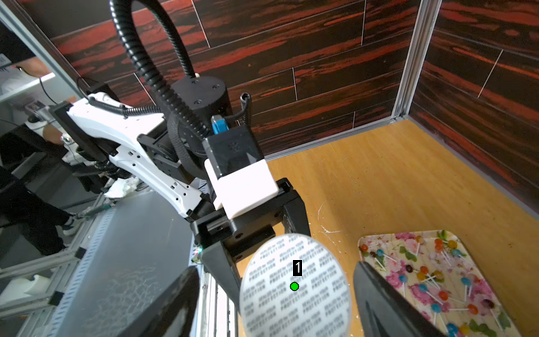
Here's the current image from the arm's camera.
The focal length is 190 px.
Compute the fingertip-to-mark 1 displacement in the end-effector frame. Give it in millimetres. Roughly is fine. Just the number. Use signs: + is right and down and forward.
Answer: [10, 0, -5]
